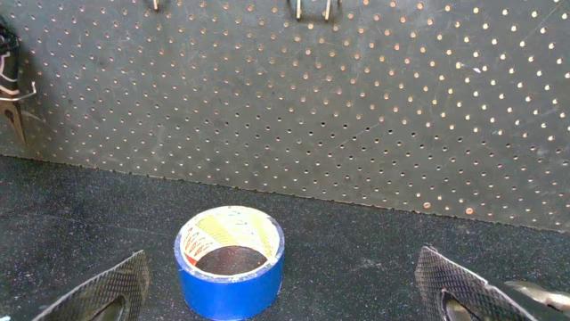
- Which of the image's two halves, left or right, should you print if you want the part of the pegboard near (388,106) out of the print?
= left
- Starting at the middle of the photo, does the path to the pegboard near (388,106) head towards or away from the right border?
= towards
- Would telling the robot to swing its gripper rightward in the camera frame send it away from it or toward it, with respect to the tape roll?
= away from it
